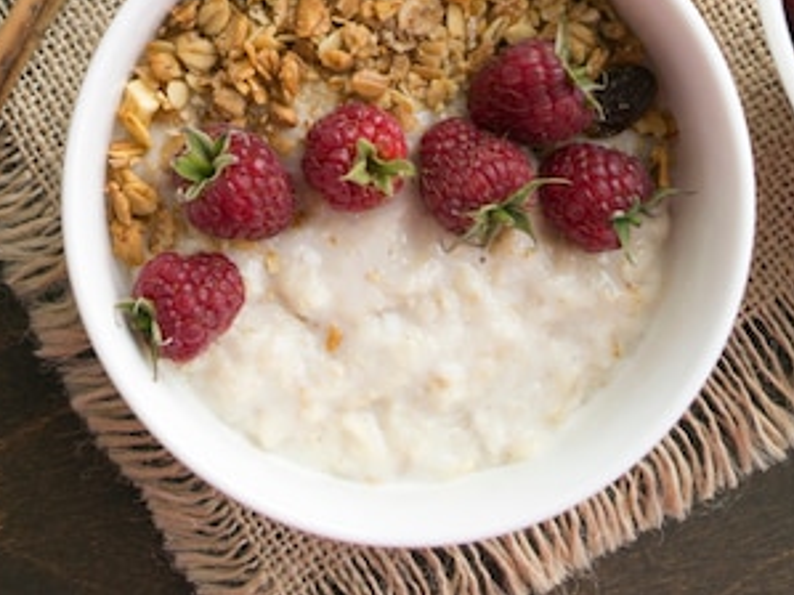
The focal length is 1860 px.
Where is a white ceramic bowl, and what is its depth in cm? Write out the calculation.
Position in the image: (689, 245)
Opposite edges: (147, 426), (710, 38)
Span in the image = √((710 - 147)² + (426 - 38)²) = 684 px
Actual span ≈ 13.9 cm
Depth = focal length · actual span / span in the image = 1860 · 13.9 / 684 = 37.8 cm
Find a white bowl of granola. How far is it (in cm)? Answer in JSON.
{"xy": [391, 282], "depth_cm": 38.3}
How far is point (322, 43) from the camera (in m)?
0.386
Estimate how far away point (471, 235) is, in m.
0.381
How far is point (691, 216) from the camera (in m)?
0.390
